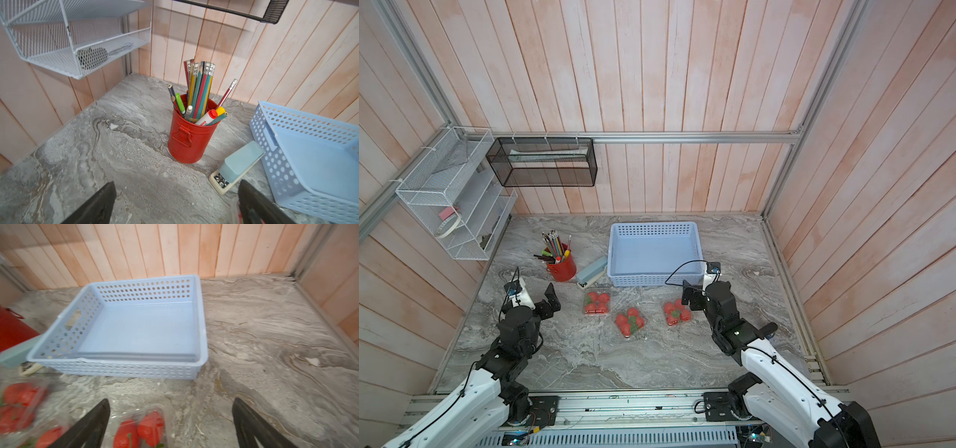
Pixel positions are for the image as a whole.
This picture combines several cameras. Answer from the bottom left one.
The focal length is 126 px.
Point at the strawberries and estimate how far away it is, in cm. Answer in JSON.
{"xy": [147, 425], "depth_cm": 20.0}
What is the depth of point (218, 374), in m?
0.266
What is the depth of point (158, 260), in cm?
48.7
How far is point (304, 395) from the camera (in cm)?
22.3
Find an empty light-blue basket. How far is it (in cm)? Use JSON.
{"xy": [124, 367], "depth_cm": 24.6}
